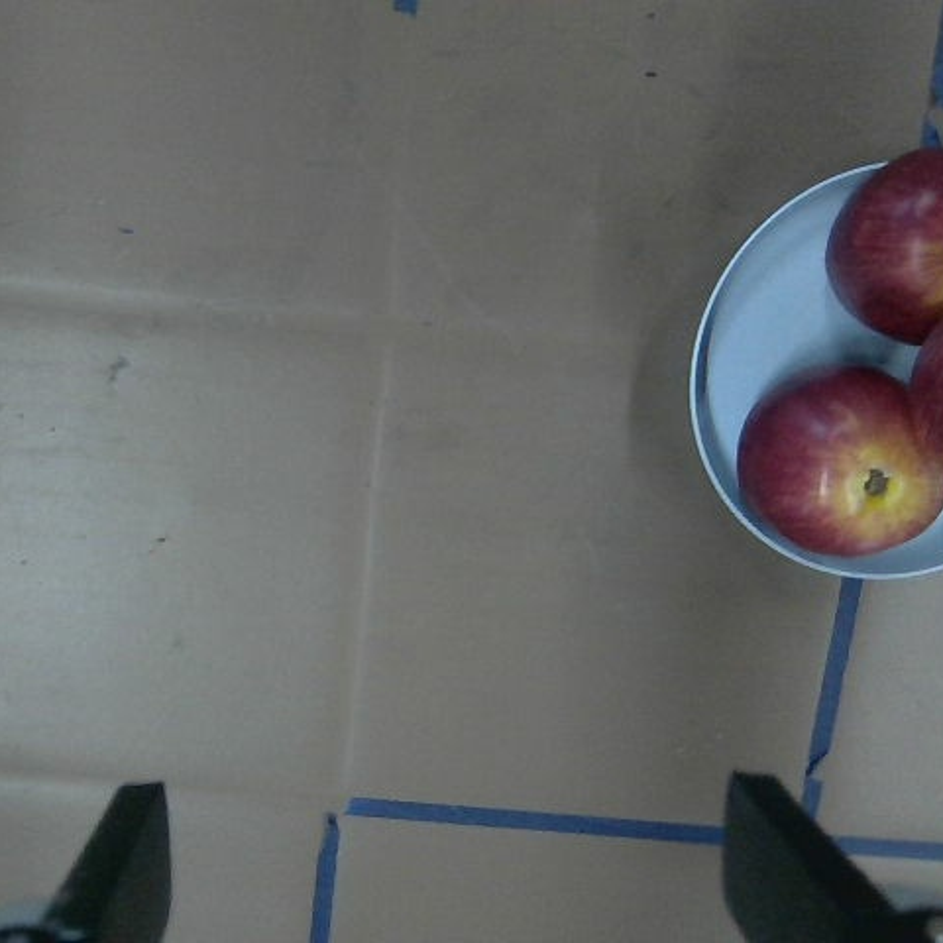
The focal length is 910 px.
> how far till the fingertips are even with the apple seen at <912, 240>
Estimated 0.193 meters.
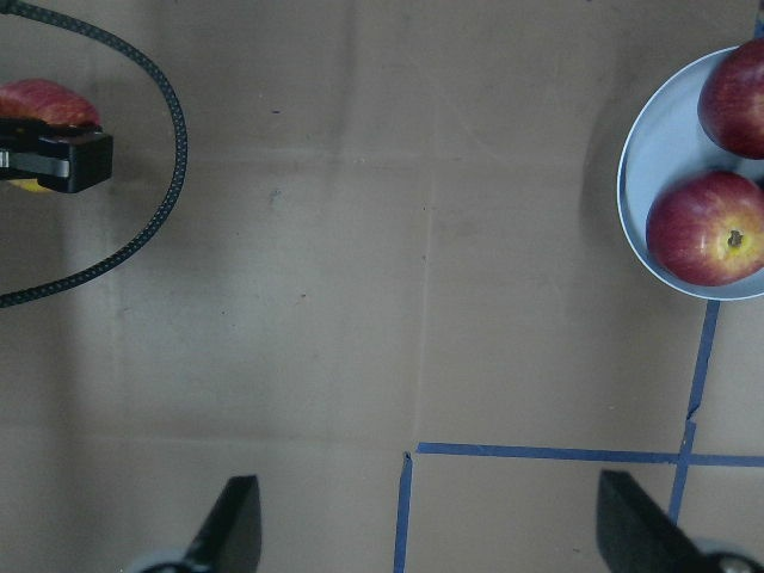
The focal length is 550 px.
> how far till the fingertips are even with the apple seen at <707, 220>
Estimated 0.209 meters.
